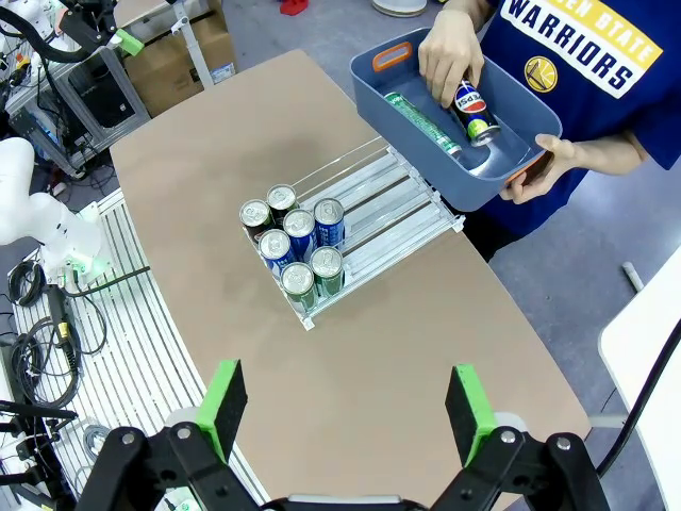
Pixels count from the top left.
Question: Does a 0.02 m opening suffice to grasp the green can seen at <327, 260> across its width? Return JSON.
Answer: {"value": false}

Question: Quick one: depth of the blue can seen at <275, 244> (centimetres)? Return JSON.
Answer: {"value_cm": 60.6}

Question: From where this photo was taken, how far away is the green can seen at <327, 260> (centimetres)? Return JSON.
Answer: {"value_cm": 59.8}

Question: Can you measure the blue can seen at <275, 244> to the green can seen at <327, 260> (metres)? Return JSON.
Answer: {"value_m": 0.088}

